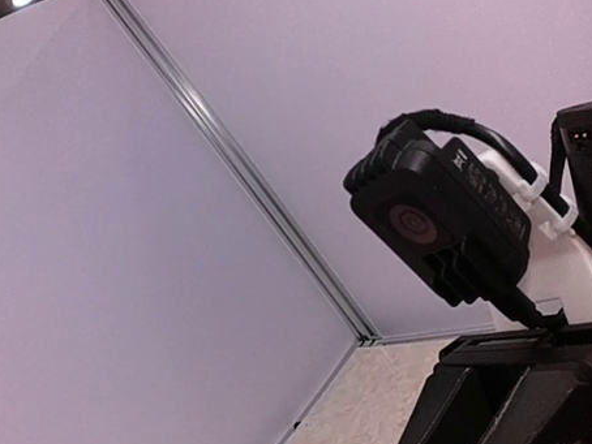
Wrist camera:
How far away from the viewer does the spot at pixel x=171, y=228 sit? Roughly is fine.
79 cm.

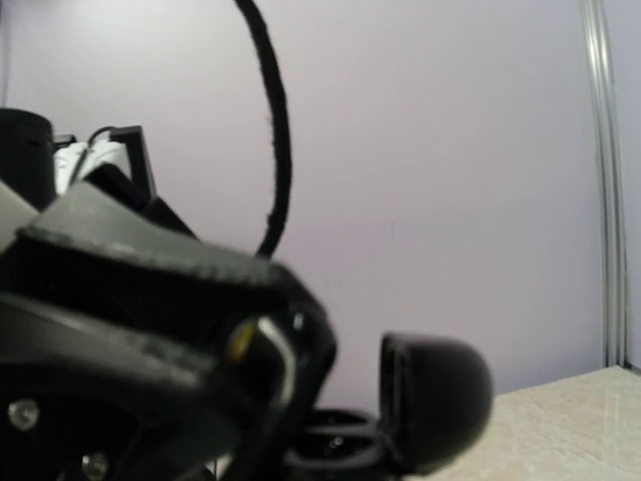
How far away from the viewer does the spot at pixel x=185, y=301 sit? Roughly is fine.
8 cm.

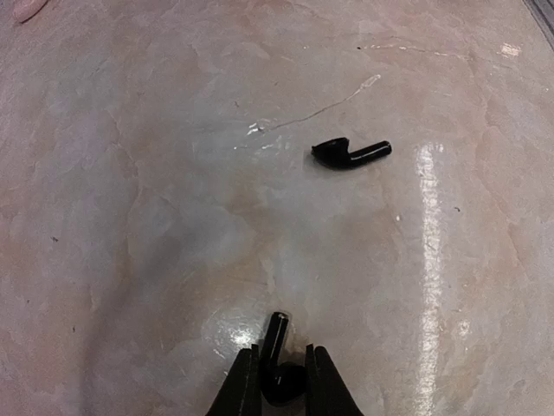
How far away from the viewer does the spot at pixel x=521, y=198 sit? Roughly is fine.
11 cm.

